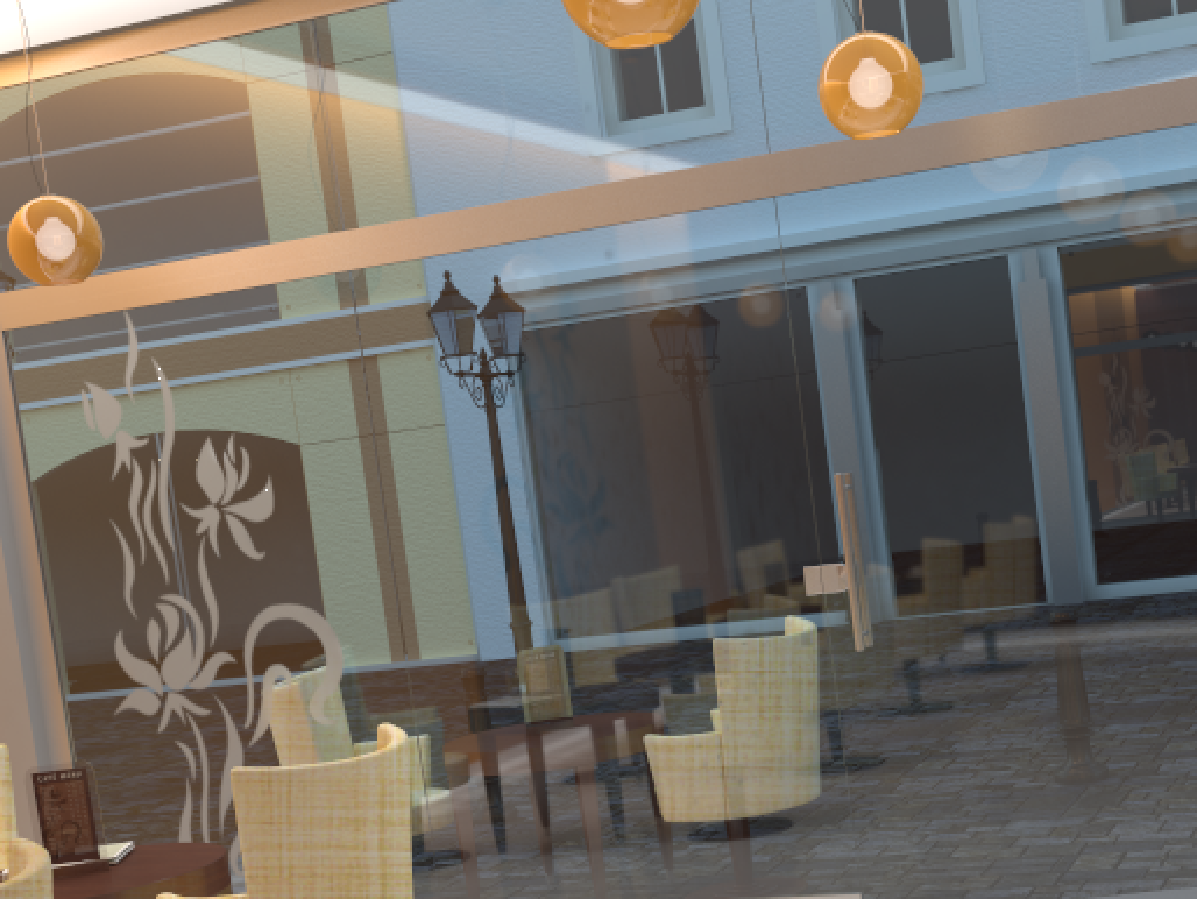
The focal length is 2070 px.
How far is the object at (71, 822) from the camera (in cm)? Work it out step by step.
Edges: (62, 767), (78, 867)
Real span ≈ 29.9 cm
Apparent span = √((78 - 62)² + (867 - 767)²) = 101 px
Distance = focal length × real span / apparent span = 2070 × 29.9 / 101 = 612.8 cm
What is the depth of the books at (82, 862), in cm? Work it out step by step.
Edges: (0, 865), (135, 848)
Real span ≈ 45.4 cm
Apparent span = √((135 - 0)² + (865 - 848)²) = 136 px
Distance = focal length × real span / apparent span = 2070 × 45.4 / 136 = 691.0 cm
